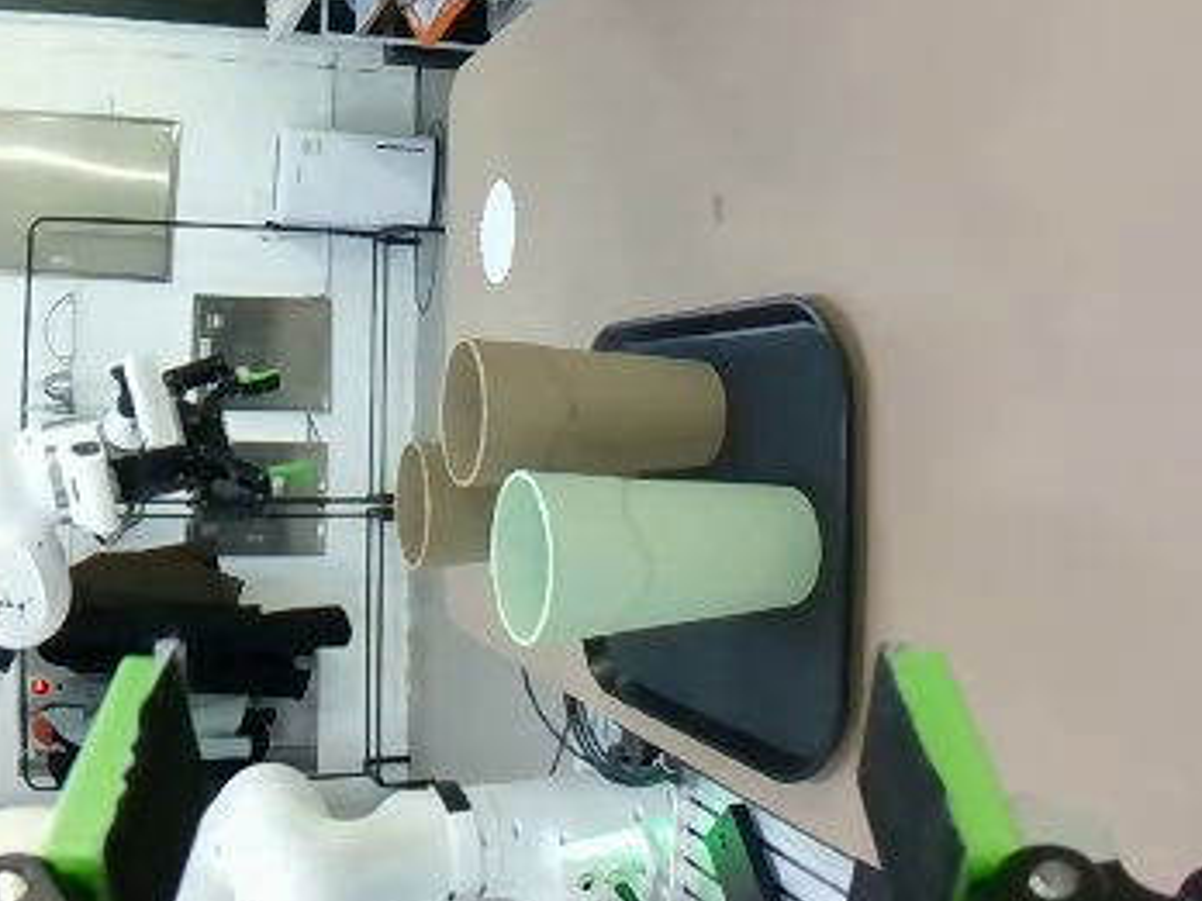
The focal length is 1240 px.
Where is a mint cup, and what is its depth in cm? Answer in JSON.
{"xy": [599, 554], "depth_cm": 58.2}
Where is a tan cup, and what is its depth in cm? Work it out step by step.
Position in the image: (519, 405)
Edges: (443, 414), (723, 414)
Apparent size = 723 − 443 = 280 px
Physical size ≈ 16.9 cm
Depth = focal length × physical size ÷ apparent size = 1240 × 16.9 ÷ 280 = 74.8 cm
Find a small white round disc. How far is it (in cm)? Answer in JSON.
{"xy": [499, 222], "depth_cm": 116.1}
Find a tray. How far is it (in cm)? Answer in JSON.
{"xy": [758, 688], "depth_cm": 68.5}
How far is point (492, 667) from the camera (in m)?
3.85
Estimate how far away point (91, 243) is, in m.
4.46
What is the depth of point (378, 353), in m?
4.69
